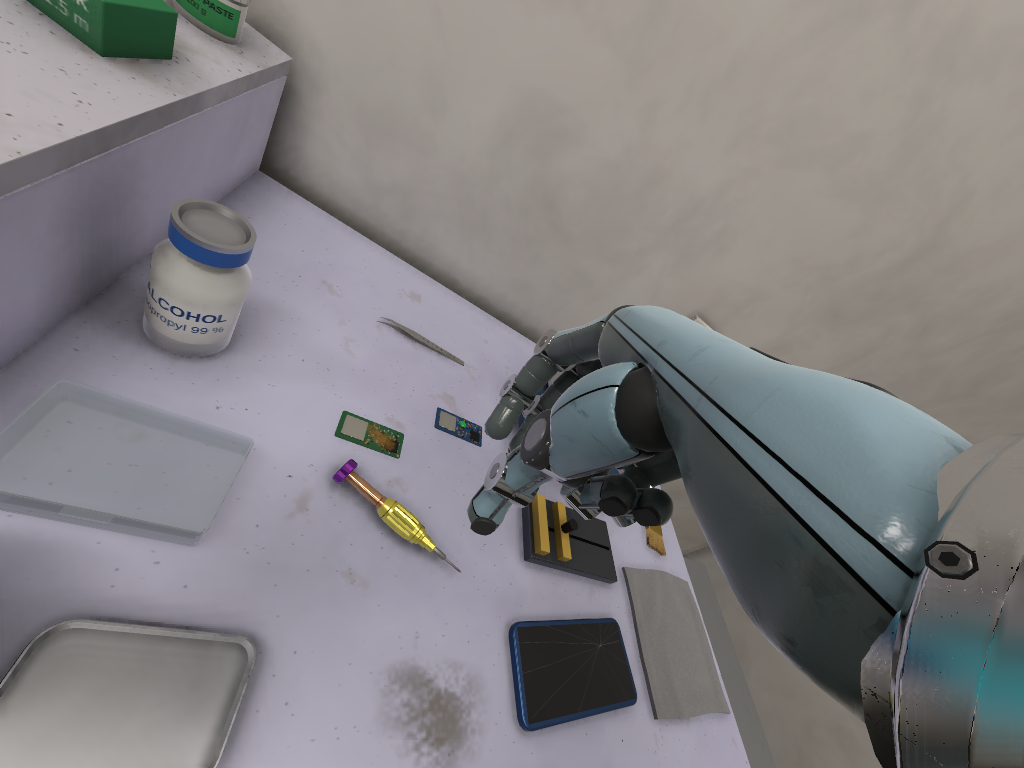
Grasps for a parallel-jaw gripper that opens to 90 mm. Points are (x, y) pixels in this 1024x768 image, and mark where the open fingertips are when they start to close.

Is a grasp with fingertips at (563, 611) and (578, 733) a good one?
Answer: Yes

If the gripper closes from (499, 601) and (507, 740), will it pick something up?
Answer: No

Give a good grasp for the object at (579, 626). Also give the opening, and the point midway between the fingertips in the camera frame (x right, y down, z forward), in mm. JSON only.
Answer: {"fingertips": [[563, 609], [586, 733]], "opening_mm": 90, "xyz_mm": [56, 253, 344]}

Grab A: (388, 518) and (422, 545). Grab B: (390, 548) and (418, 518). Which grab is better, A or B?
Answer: B

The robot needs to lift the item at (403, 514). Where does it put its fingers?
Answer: [[377, 537], [403, 500]]

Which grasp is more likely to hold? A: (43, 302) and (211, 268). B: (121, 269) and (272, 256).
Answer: B

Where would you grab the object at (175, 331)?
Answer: [[137, 241], [265, 281]]

